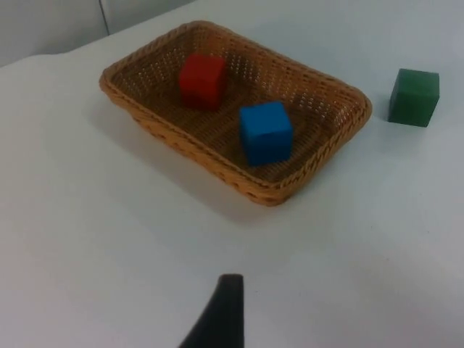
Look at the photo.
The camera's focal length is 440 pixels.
Find the true width of the blue cube at (x=266, y=132).
(A) 6 cm (B) 14 cm (C) 22 cm (D) 9 cm
Answer:
A
Any idea how far the blue cube at (x=266, y=132) is from the red cube at (x=201, y=80)?
(A) 21 cm (B) 12 cm
Answer:
B
Distance of the red cube at (x=201, y=80) from the lens?
(A) 107 cm (B) 407 cm (C) 209 cm (D) 55 cm
Answer:
D
ok so the basket and the green cube at (x=413, y=96), which one is further away from the camera in this shot
(A) the green cube (B) the basket
Answer:
A
